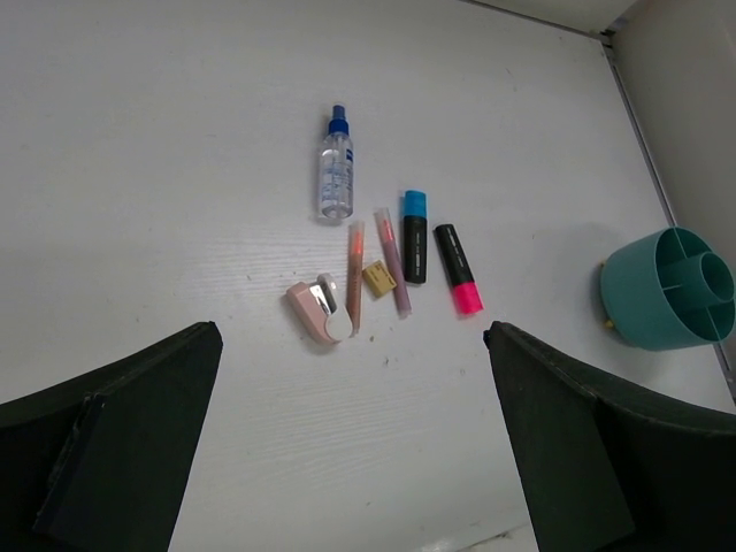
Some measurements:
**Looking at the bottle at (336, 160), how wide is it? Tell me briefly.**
Just about 34 mm.

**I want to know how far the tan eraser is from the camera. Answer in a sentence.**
The depth is 452 mm.

